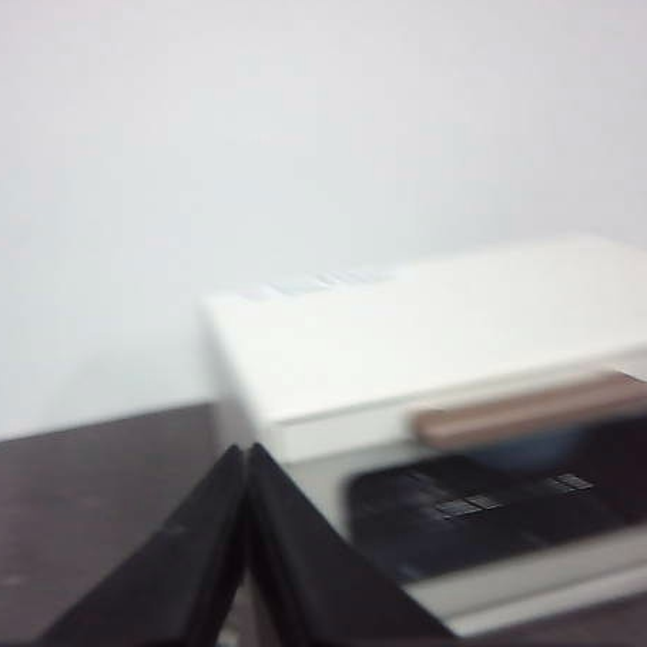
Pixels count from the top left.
**Question:** fingers to the beige handle how far
Tell me briefly.
**Answer:** roughly 29.0 centimeters

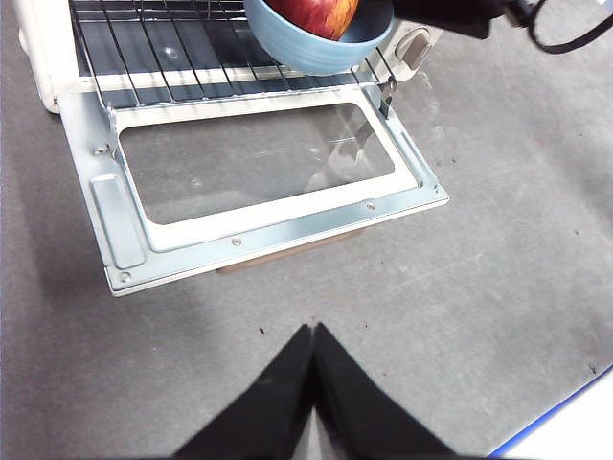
**Question:** fingers to the blue bowl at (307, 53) how far
Tell me briefly.
**Answer:** roughly 25.2 centimeters

